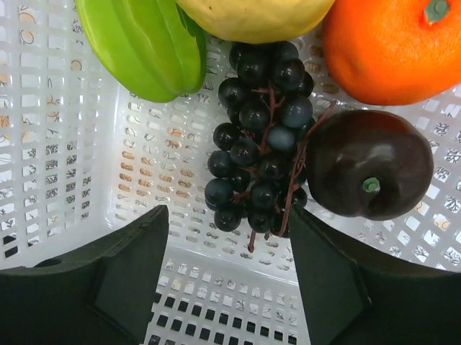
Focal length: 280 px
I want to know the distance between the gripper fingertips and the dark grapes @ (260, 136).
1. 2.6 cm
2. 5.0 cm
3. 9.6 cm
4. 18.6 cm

2

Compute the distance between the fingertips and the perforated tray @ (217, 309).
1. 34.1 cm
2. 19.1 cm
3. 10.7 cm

3

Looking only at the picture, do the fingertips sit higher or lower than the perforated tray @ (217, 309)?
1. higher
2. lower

1

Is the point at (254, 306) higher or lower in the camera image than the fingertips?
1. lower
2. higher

1

